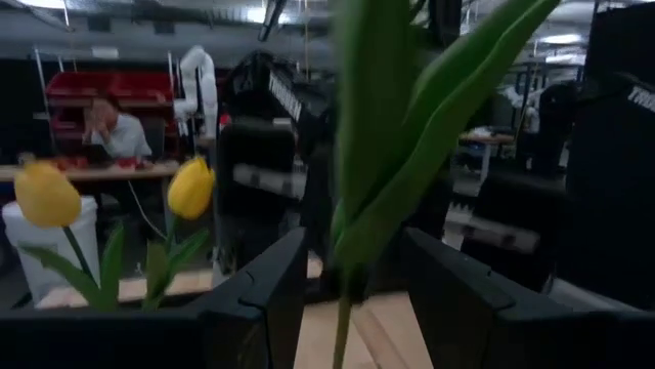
From the camera's view, which side of the gripper is the green leaf seen at column 113, row 256 not on, right or left? Format: JSON
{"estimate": "right"}
First claim: the yellow tulip seen at column 48, row 200 is not nearer the camera than the green stem seen at column 344, row 300. Second claim: the green stem seen at column 344, row 300 is not nearer the camera than the yellow tulip seen at column 48, row 200. Which is accurate, the second claim or the first claim? Format: JSON
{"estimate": "the first claim"}
If the photo were read like a map with north at the top, which of the yellow tulip seen at column 48, row 200 or the green leaf seen at column 113, row 256 would be further south? Format: JSON
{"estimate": "the green leaf"}
A mislabeled point sits on the green leaf seen at column 113, row 256 although it was supposed to mark the green stem seen at column 344, row 300. Is the mistake an offset to the left or right? Format: JSON
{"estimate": "left"}
If this photo were printed on thin paper and viewed from the front, which side would the yellow tulip seen at column 48, row 200 be on, right or left? Format: JSON
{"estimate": "left"}
Which direction should a lid resting on the green stem seen at column 344, row 300 be shifted in the image to cover the yellow tulip seen at column 48, row 200 instead, right or left? Format: JSON
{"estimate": "left"}
